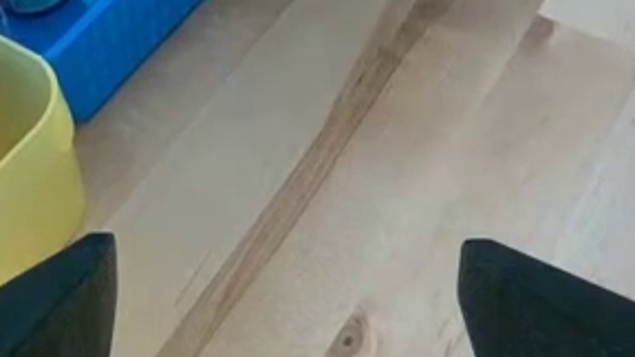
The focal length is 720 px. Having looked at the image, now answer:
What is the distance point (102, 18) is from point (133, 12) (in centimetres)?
1.8

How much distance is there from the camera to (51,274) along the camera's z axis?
87 mm

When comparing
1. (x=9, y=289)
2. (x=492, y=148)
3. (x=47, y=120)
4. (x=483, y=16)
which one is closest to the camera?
(x=9, y=289)

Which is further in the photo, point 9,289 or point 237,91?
point 237,91

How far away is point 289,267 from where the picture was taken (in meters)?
0.239

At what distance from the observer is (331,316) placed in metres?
0.232

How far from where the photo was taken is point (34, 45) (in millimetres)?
285

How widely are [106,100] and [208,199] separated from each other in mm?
61

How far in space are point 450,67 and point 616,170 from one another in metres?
0.068

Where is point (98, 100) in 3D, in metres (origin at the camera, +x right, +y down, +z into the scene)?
(-0.083, -0.030, 0.262)

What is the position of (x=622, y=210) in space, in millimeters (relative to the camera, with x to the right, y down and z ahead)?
(100, 10, 251)

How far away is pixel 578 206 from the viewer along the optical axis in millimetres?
252

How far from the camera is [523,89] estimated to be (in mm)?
276

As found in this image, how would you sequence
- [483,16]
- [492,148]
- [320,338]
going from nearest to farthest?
[320,338] < [492,148] < [483,16]

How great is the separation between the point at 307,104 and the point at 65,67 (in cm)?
9.2

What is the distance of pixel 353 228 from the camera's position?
24.7 centimetres

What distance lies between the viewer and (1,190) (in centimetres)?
18.4

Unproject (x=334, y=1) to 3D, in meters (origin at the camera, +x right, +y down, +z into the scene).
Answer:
(0.006, -0.074, 0.299)

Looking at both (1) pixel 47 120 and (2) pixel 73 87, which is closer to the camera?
(1) pixel 47 120

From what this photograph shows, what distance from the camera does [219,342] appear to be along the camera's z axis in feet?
0.744

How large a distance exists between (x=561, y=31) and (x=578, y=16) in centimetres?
1.1

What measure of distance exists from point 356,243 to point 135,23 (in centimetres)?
11.1

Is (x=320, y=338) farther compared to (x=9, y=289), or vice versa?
(x=320, y=338)
